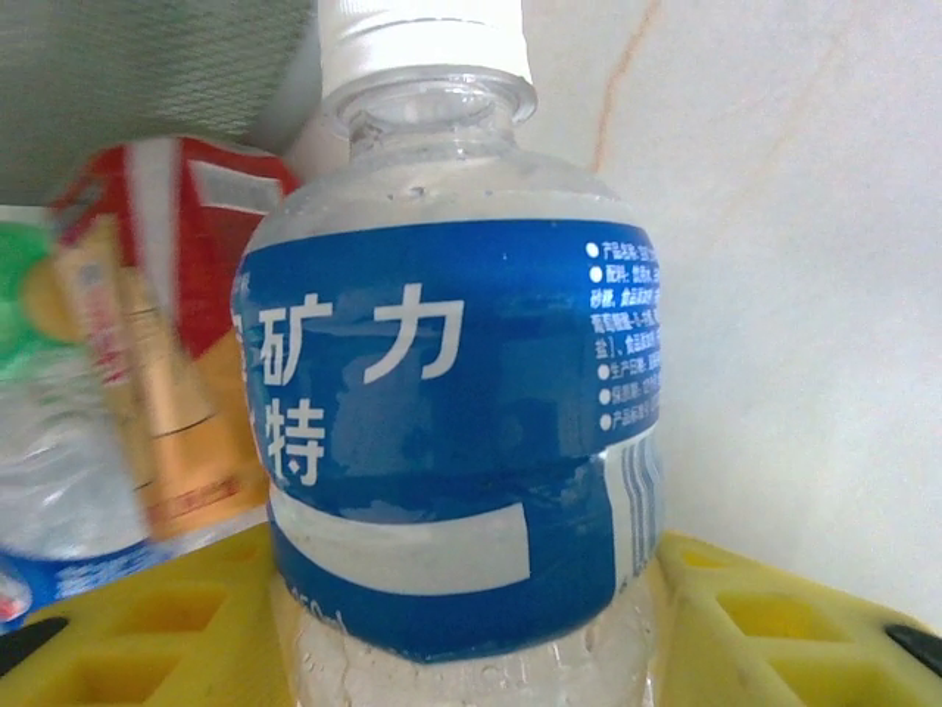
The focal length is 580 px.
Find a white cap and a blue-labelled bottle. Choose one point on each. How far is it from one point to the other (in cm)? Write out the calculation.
White cap: at (424, 37), depth ≈ 7.1 cm
Blue-labelled bottle: at (457, 442), depth ≈ 5.9 cm
Gap in the image plane ≈ 4.8 cm
Depth gap = 7.1 - 5.9 = 1.2 cm
Distance = √(gap in the image plane² + depth gap²) = √(4.8² + 1.2²) = 4.9 cm
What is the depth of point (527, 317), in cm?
6.0
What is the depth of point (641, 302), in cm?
7.0
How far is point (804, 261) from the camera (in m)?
0.111
